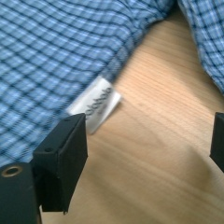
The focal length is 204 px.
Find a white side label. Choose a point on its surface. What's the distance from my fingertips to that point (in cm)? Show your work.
Where the fingertips would meet: pixel (146, 123), depth ≈ 11.2 cm
White side label: pixel (95, 104), depth ≈ 13.2 cm
Ahead = object depth - fingertip depth = 13.2 - 11.2 = 2.0 cm
Right of the fingertips ≈ -3.1 cm
Down from the fingertips ≈ -1.1 cm
Distance = √(ahead² + right² + down²) = √(2.0² + (-3.1)² + (-1.1)²) = 3.8 cm
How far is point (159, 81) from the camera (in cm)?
14.7
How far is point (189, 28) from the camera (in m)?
0.172
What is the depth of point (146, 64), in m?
0.155
